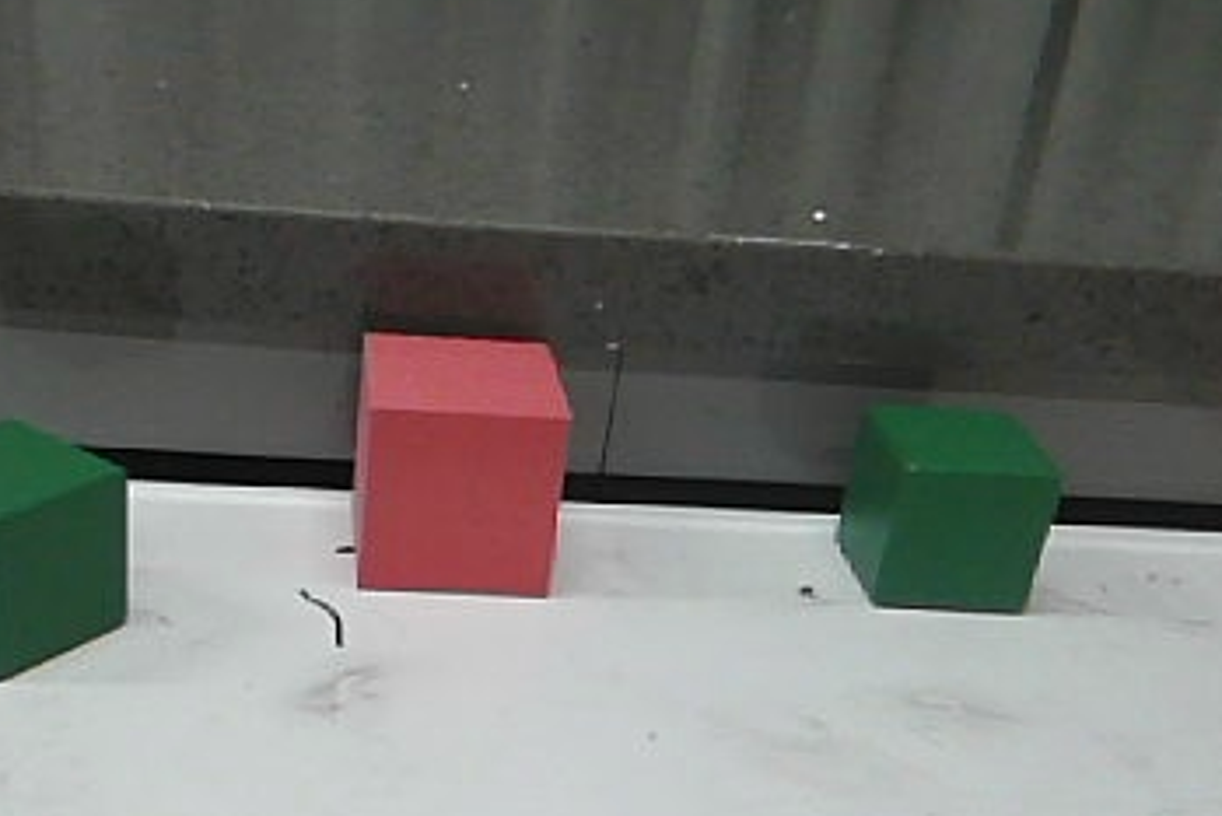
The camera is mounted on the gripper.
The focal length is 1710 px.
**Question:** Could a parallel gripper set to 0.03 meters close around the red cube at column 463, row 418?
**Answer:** nope

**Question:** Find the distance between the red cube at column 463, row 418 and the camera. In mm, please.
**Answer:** about 493 millimeters

